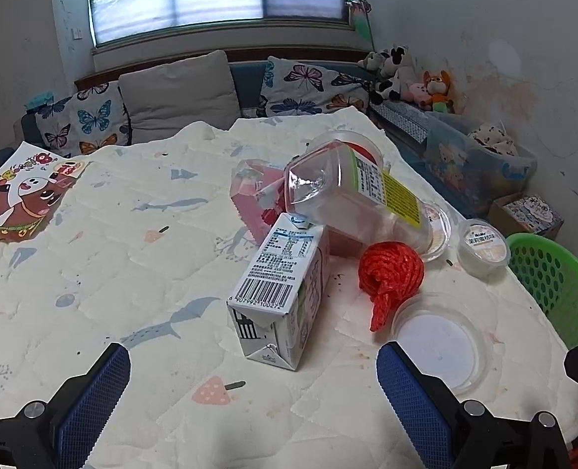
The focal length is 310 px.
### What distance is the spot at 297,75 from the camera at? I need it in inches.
about 58.3 in

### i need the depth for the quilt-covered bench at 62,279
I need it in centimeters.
about 27.1 cm

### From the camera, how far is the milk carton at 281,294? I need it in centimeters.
about 17.9 cm

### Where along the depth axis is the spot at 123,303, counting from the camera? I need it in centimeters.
about 24.9 cm

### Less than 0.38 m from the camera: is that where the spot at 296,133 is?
no

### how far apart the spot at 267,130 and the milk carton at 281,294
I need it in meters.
about 0.477 m

